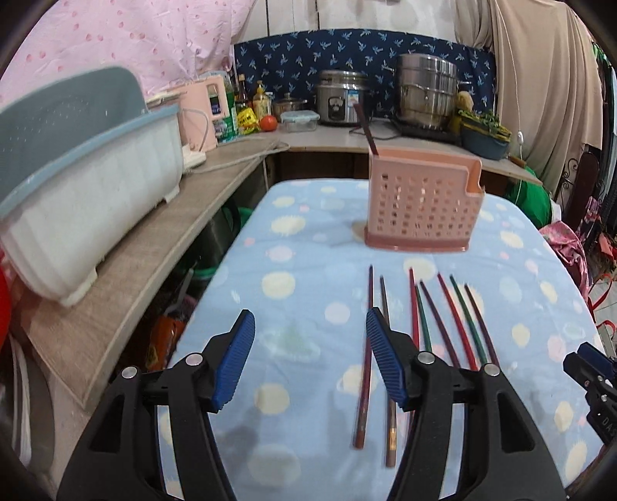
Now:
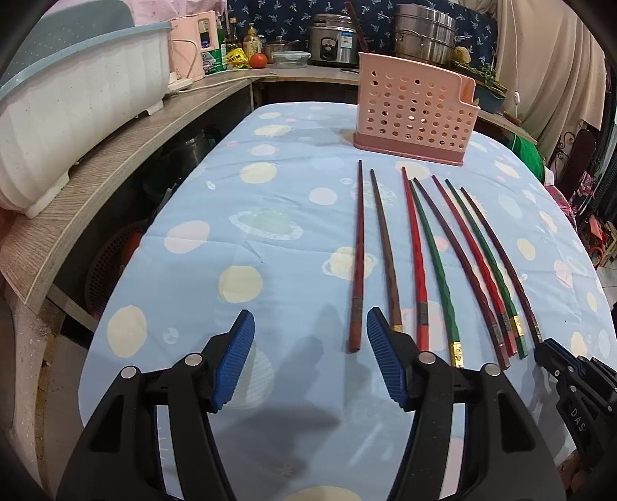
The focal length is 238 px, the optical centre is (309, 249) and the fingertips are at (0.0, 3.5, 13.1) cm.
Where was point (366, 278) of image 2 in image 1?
[371, 392]
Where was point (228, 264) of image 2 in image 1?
[261, 382]
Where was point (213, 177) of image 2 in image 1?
[236, 286]
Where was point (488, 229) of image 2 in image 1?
[483, 328]
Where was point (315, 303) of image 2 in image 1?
[329, 409]
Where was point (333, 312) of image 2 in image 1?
[344, 421]
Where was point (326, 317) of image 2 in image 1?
[338, 423]
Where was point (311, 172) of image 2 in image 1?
[326, 284]
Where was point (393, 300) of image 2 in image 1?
[391, 408]
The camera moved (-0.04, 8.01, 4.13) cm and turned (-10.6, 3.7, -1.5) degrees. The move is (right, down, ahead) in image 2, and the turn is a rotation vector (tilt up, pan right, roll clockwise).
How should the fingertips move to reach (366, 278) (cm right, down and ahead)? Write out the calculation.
In image 1: (371, 392)
Lens distortion: too large to triangulate
Estimated depth ≈ 18.0 cm
Right of the camera = (x - centre x) * depth / focal length = (366 - 309) * 18.0 / 238 = 4.3 cm
Down from the camera = (y - centre y) * depth / focal length = (278 - 249) * 18.0 / 238 = 2.2 cm
Offset = (right, down, depth) - fingertips = (4.3, 2.2, 18.0) - (0.0, 3.5, 13.1) = (4.3, -1.3, 4.9) cm
Between the fingers? no
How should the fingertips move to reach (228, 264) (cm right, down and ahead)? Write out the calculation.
In image 1: (261, 382)
Lens distortion: too large to triangulate
Estimated depth ≈ 18.8 cm
Right of the camera ≈ -6.6 cm
Down from the camera ≈ 1.2 cm
Offset = (right, down, depth) - fingertips = (-6.6, 1.2, 18.8) - (0.0, 3.5, 13.1) = (-6.6, -2.3, 5.7) cm
Between the fingers? no
